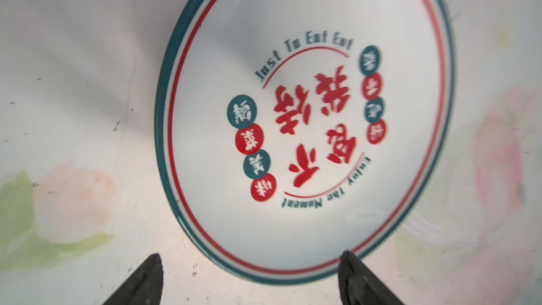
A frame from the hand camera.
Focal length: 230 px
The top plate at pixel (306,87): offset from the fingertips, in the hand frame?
right: 36mm, up: 43mm, forward: 80mm
